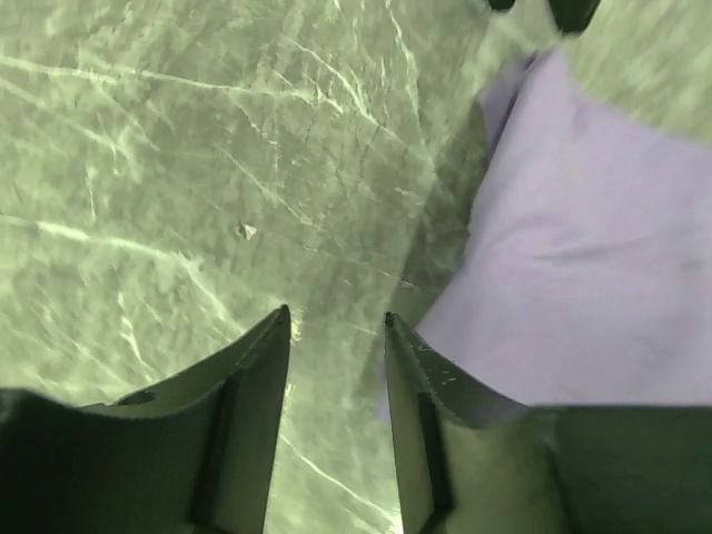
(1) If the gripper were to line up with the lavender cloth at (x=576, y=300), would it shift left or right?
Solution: right
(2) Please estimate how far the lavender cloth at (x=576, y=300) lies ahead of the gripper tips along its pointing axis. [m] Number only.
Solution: 0.062
